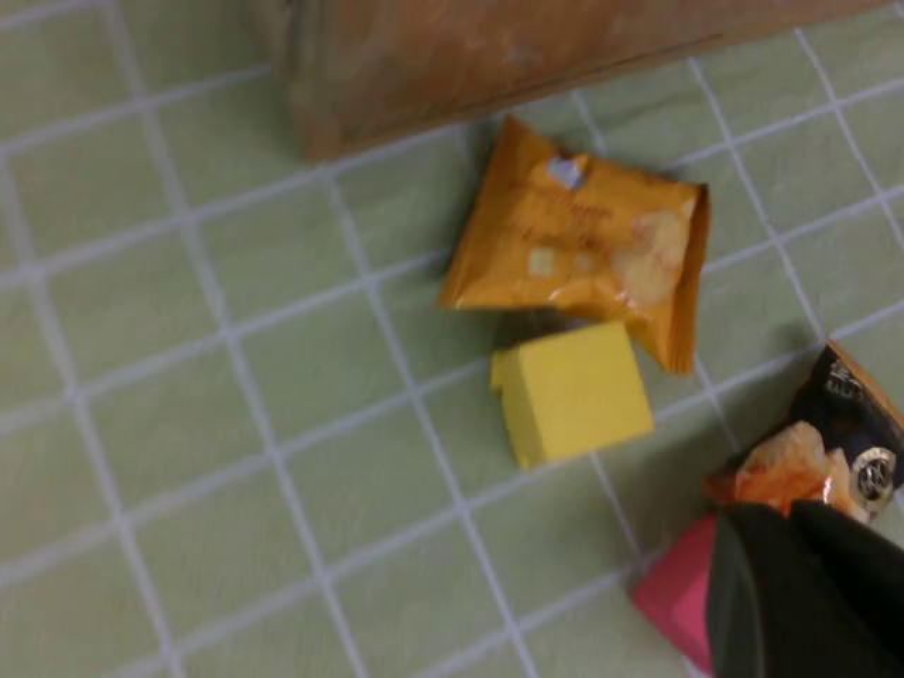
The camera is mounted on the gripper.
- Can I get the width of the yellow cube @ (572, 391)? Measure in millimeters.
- I'd put it at 44 millimeters.
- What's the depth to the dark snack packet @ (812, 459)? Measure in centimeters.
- Estimated at 27.4 centimeters.
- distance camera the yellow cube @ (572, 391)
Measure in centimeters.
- Depth: 25.0 centimeters.
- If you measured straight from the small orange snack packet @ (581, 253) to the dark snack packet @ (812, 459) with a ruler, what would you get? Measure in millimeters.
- The distance is about 99 millimeters.
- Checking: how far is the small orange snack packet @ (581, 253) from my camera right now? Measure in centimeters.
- That's 27.1 centimeters.
